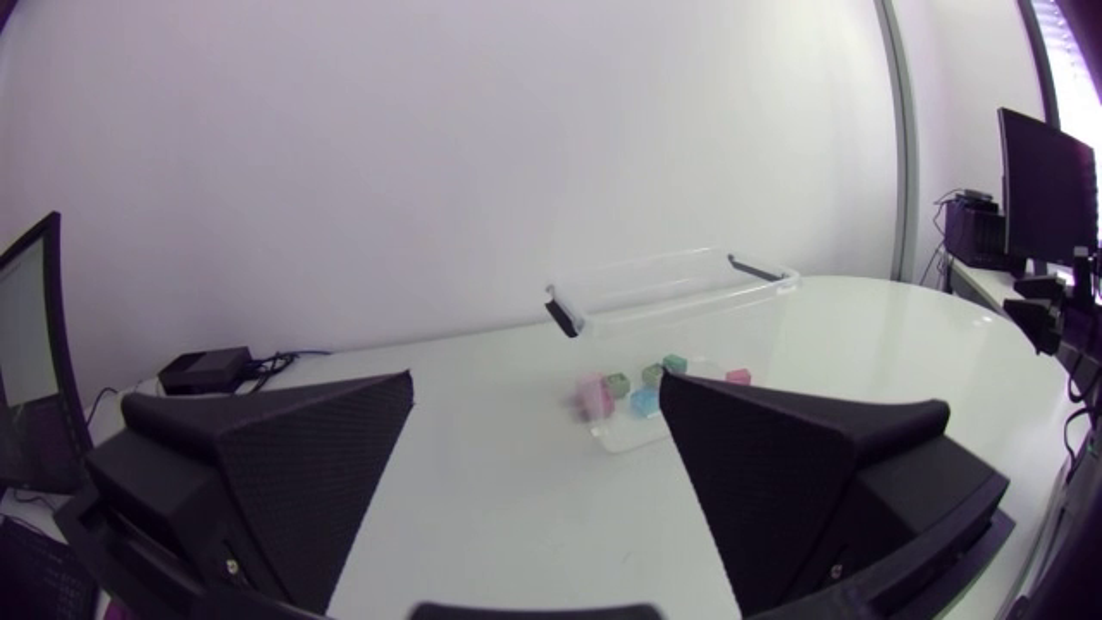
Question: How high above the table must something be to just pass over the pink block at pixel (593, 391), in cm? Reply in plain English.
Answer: Measured up from the table, the highest point of the pink block at pixel (593, 391) is at 10.1cm.

